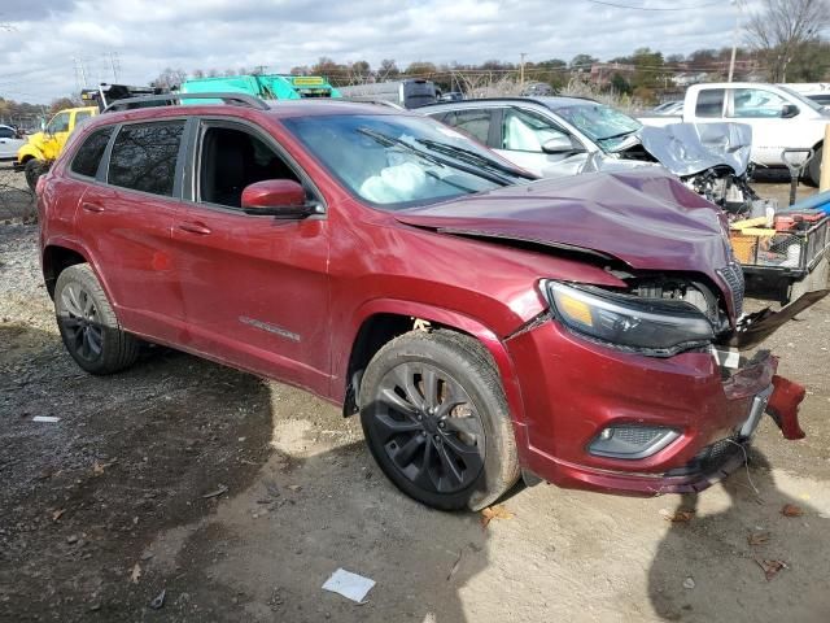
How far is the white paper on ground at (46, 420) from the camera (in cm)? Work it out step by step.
Endpoints: (32, 418), (60, 420)
Real span: about 17.8 cm
Span in pixels = sqrt((60 - 32)^2 + (420 - 418)^2) = 28 px
Focal length: about 690 px
Distance from the camera = focal length * real span / span in pixels = 690 * 17.8 / 28 = 438.6 cm
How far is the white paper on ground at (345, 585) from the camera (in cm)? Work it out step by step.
Endpoints: (328, 577), (368, 593)
Real span: about 17.1 cm
Span in pixels = sqrt((368 - 328)^2 + (593 - 577)^2) = 43 px
Distance from the camera = focal length * real span / span in pixels = 690 * 17.1 / 43 = 274.4 cm
